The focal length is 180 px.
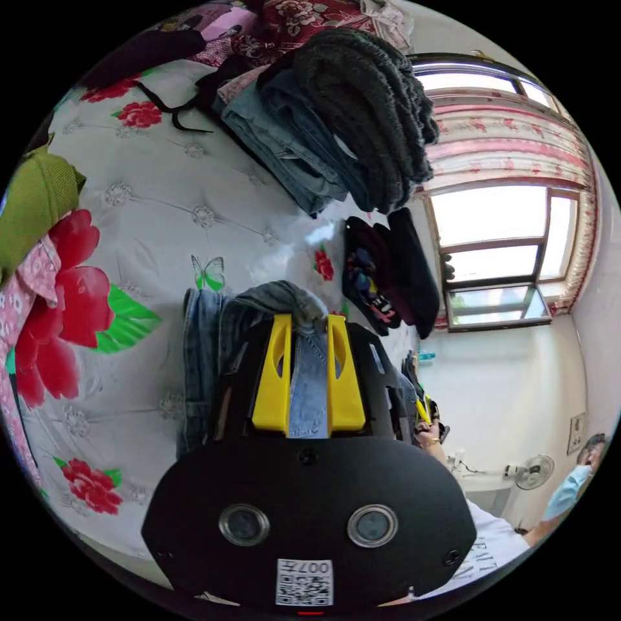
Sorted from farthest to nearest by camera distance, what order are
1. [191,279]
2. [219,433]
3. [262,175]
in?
[262,175]
[191,279]
[219,433]

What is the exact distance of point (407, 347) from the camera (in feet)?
4.437

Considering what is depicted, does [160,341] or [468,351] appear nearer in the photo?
[160,341]

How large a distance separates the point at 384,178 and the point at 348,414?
1.031 feet

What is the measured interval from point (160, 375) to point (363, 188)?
1.363 feet

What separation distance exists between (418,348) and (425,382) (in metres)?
0.429

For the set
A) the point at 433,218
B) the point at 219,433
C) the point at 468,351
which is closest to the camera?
the point at 219,433

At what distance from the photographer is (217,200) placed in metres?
0.197

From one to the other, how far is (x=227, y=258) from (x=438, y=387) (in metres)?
2.353

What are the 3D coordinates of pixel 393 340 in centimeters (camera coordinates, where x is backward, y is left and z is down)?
(-91.5, -43.5, 13.1)

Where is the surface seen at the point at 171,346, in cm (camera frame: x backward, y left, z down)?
(-14.9, 14.1, 3.0)

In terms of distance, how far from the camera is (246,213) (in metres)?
0.238

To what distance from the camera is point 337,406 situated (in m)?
0.067

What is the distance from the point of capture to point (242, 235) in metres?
0.231

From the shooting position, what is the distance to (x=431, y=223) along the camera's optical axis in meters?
1.239

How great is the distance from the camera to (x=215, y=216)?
19.5 centimetres

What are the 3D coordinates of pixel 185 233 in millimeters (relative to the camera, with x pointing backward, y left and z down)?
(-165, 143, -93)

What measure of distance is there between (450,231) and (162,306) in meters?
2.231

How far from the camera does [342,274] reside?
1.559ft

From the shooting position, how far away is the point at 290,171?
258mm

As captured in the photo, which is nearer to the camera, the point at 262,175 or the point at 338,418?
the point at 338,418

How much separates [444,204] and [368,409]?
2029 mm
